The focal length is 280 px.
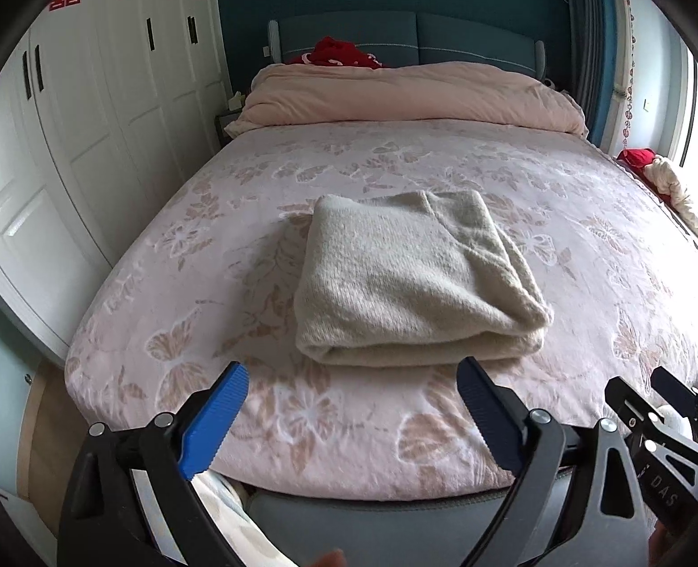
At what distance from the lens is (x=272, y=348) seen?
0.277 meters

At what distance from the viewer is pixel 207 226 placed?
44.7 cm

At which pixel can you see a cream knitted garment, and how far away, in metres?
(414,278), 0.243 metres

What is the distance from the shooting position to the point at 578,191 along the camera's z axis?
516mm

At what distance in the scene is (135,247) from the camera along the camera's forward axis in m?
0.428

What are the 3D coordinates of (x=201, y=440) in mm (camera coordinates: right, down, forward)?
(-46, 49, 66)

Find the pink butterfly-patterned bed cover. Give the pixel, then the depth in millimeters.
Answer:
(172, 278), 357 millimeters

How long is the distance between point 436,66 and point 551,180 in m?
0.994

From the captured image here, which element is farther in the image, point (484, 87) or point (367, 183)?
point (484, 87)

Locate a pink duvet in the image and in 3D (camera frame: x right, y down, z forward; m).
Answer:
(409, 96), at (0.226, -0.707, 0.844)

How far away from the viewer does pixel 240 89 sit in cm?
161.7

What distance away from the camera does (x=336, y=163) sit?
23.41 inches

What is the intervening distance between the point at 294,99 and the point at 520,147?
837 mm

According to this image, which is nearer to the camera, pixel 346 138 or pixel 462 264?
pixel 462 264

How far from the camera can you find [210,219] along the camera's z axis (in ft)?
1.513

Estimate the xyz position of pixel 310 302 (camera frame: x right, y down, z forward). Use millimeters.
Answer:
(-34, 17, 239)

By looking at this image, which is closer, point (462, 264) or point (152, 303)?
point (462, 264)

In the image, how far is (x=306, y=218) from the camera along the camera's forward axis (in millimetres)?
441

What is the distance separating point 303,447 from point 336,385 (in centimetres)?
6.7

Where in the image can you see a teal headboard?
[414, 33]

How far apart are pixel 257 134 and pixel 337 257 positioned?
83.6 centimetres
